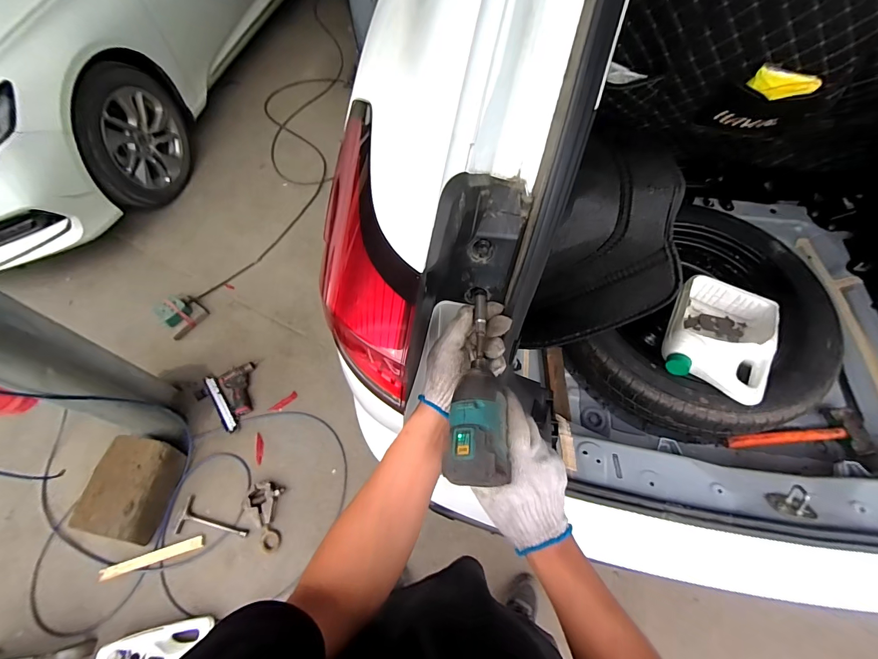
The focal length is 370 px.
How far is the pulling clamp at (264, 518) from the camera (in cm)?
133.0
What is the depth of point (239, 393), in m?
1.510
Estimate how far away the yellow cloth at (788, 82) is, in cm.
76.0
